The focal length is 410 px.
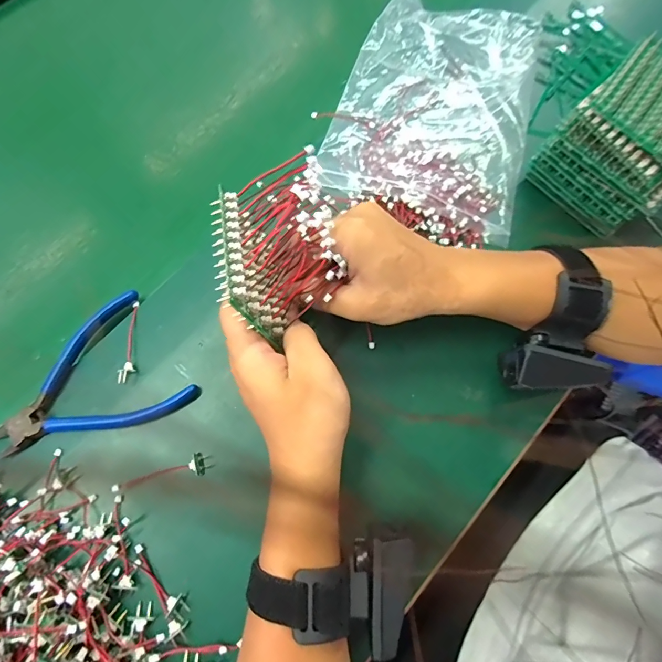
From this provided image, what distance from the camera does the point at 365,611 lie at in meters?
0.234

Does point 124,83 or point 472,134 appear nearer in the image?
point 472,134

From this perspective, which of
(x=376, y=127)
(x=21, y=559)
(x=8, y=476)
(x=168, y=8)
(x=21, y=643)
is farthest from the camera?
(x=168, y=8)

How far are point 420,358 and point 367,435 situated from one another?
2.84 inches

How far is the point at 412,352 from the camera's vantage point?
0.322 metres

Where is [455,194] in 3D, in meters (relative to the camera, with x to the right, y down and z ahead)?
(0.104, -0.113, 0.346)

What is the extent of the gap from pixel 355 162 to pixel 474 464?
10.62 inches

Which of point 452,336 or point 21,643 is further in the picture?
point 452,336

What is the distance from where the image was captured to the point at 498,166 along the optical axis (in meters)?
0.375

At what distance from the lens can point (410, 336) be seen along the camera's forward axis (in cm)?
32.4

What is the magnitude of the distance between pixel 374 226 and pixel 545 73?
0.306 meters

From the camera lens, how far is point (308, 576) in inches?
8.47

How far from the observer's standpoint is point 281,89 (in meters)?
0.598

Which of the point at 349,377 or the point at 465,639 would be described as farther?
the point at 465,639

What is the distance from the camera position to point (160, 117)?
0.651 m

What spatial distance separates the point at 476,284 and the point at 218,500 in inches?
9.20

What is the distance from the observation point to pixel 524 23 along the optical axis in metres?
0.413

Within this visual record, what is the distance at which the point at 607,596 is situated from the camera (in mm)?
362

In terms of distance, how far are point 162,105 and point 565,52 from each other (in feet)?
1.810

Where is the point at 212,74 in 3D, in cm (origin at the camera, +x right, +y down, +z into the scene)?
(-18.1, -39.3, 63.2)

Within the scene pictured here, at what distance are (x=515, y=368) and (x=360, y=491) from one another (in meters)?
0.136

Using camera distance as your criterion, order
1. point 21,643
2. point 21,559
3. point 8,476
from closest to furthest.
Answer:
point 21,643 → point 21,559 → point 8,476

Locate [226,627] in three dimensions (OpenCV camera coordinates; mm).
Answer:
(-68, 194, 266)
